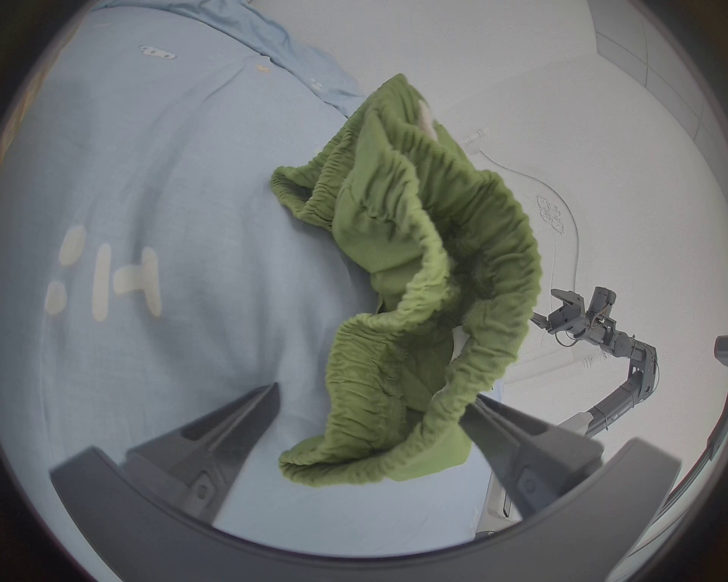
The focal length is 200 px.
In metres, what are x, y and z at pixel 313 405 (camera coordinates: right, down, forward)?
(-0.026, 0.059, 0.091)

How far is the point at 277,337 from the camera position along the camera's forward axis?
90 millimetres

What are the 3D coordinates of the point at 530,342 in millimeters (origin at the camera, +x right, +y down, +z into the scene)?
(747, 230, 705)

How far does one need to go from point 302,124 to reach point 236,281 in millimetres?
243

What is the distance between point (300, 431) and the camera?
82 mm

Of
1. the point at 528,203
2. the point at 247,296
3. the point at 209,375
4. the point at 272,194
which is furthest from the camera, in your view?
the point at 528,203

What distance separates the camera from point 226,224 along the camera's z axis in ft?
0.283

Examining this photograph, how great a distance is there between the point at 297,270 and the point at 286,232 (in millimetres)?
27

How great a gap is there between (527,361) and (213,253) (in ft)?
3.517

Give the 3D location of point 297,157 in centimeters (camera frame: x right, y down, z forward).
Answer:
(-6.4, -12.9, 16.1)

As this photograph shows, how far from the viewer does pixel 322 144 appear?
0.724 ft

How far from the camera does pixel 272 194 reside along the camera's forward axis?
121mm

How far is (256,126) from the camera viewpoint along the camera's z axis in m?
0.129

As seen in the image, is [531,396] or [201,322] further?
[531,396]

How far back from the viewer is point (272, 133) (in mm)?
144

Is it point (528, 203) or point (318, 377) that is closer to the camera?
point (318, 377)

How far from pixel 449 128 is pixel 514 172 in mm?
675

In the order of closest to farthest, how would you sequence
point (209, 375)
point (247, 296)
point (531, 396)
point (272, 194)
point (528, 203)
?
point (209, 375) → point (247, 296) → point (272, 194) → point (531, 396) → point (528, 203)

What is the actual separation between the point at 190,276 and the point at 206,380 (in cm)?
4.2

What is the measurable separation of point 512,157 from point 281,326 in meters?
1.395

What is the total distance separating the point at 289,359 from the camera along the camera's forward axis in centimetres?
9.1

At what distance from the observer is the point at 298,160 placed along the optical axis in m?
0.162
